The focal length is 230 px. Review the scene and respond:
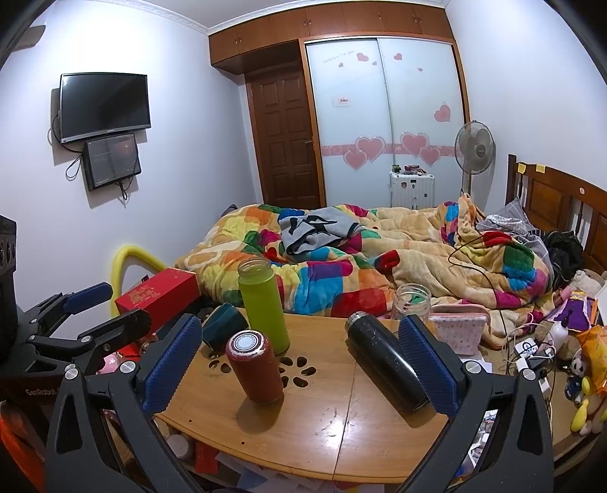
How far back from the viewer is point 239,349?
271 millimetres

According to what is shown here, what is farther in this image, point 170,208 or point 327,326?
point 170,208

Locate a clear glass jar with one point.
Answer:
(412, 302)

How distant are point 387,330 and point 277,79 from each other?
3.06 metres

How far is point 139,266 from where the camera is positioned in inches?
52.08

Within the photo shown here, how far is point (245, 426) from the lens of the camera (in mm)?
278

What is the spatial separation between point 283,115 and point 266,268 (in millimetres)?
2789

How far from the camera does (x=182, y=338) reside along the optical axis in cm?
9.3

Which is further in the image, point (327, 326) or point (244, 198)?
point (244, 198)

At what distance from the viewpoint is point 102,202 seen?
1.02 meters

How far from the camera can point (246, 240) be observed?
1.14 metres

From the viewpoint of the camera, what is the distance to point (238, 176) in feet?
8.67

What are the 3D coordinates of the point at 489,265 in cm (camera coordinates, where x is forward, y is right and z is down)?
(62.3, 67.7, 4.5)

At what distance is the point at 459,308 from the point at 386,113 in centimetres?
197.6

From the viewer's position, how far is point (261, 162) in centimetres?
290.7

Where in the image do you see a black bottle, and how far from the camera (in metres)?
[385,362], 0.309 metres

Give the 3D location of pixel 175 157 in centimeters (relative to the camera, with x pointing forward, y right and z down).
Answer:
(161.8, -100.0, -77.0)

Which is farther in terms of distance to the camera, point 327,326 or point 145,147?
point 145,147

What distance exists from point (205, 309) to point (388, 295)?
2.050 ft
